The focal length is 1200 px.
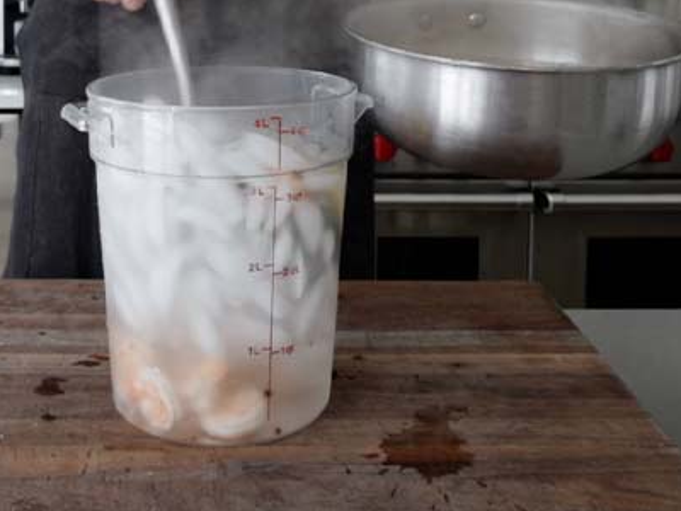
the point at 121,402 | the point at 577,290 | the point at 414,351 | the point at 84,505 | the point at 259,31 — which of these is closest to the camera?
the point at 84,505

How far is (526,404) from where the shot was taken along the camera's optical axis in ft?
2.40

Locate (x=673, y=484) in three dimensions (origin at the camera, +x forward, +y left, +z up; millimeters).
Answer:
(627, -170, -117)

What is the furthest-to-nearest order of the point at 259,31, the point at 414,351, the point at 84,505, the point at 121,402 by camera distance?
the point at 259,31 > the point at 414,351 > the point at 121,402 > the point at 84,505

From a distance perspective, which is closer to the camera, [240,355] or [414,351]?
[240,355]

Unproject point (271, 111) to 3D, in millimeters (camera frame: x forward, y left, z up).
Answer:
(636, 37, 77)

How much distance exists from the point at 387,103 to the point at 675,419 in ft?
0.91

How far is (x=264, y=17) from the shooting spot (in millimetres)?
1129

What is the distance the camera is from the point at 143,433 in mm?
671

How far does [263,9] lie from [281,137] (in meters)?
0.51

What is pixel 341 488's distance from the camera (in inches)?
24.1

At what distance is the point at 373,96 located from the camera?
2.66ft

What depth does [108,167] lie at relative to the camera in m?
0.67

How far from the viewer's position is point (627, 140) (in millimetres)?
766

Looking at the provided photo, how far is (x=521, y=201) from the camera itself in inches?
73.3

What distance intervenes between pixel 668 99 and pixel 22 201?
25.2 inches

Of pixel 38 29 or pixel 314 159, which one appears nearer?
pixel 314 159

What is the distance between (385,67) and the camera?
79 cm

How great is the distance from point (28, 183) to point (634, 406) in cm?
65

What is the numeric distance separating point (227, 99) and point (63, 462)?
264 mm

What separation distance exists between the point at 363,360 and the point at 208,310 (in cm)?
18

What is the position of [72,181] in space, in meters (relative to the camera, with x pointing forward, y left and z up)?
(1.13, 0.26, 0.07)
